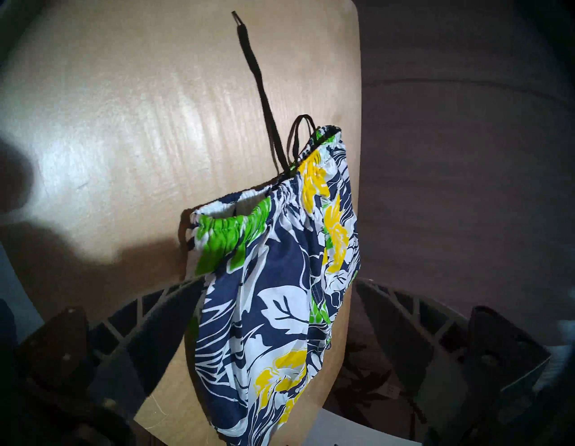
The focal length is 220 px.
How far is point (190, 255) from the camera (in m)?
0.15
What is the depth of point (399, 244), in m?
1.10
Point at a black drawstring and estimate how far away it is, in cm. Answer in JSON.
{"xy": [242, 31], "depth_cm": 16.2}
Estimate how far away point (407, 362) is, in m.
0.07
